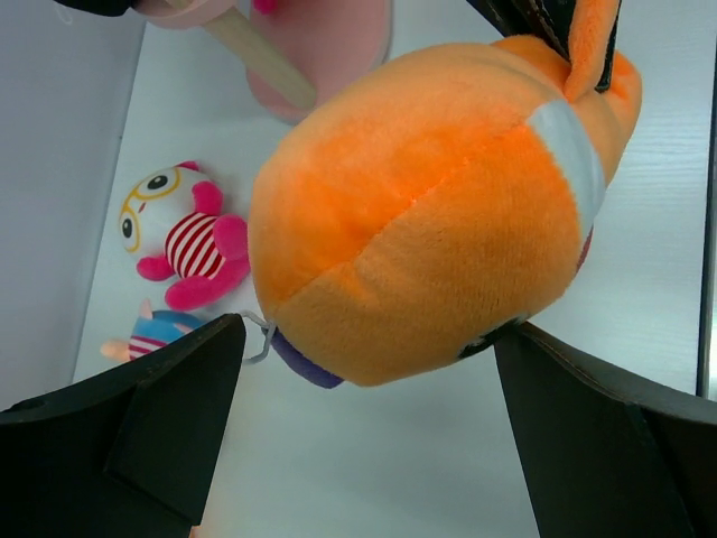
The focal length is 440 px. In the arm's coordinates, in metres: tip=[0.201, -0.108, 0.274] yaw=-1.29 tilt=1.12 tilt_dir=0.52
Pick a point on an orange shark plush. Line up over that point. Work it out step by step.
Orange shark plush: at (424, 210)
Where the gripper would land: (367, 326)
Error right in the image ~ 0.039 m
Error up in the image ~ 0.022 m
Image right, in the arm's axes = (cos(yaw), sin(yaw)) = (cos(-1.29), sin(-1.29)) = (0.277, -0.961)
Image up, in the arm's axes = (-sin(yaw), cos(yaw)) = (0.961, 0.277)
Move = error right * image right + error up * image up = 0.039 * (0.277, -0.961) + 0.022 * (0.961, 0.277) = (0.032, -0.031) m
Goal = tip + move = (0.201, -0.108) + (0.032, -0.031) = (0.233, -0.139) m
Distance to move = sqrt(0.032**2 + (-0.031)**2) = 0.045 m
Lined up before the move (within 0.02 m)? 0.045 >= 0.02, so no
